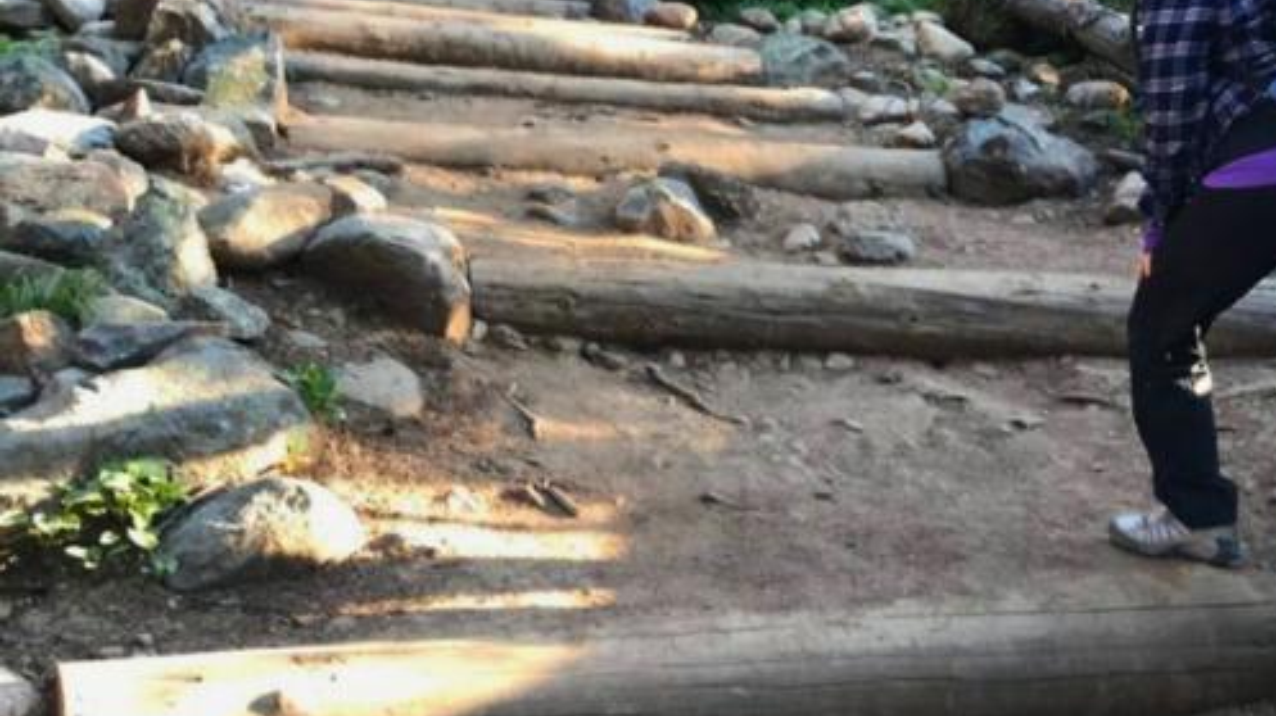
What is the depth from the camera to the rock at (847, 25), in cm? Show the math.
Opposite edges: (822, 31), (878, 19)
True size across the view ~ 36.6 cm
Size in pixels = sqrt((878 - 822)**2 + (31 - 19)**2) = 57 px
Focal length ~ 1590 px
Depth = focal length * true size / size in pixels = 1590 * 36.6 / 57 = 1020.9 cm
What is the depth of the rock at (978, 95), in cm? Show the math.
Opposite edges: (950, 97), (1006, 97)
True size across the view ~ 30.1 cm
Size in pixels = 1006 - 950 = 56 px
Depth = focal length * true size / size in pixels = 1590 * 30.1 / 56 = 854.6 cm
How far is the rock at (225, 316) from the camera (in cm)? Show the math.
Opposite edges: (185, 295), (267, 333)
True size across the view ~ 26.7 cm
Size in pixels = sqrt((267 - 185)**2 + (333 - 295)**2) = 90 px
Depth = focal length * true size / size in pixels = 1590 * 26.7 / 90 = 471.7 cm
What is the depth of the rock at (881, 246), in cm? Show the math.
Opposite edges: (836, 245), (916, 247)
True size across the view ~ 32.7 cm
Size in pixels = sqrt((916 - 836)**2 + (247 - 245)**2) = 80 px
Depth = focal length * true size / size in pixels = 1590 * 32.7 / 80 = 649.9 cm
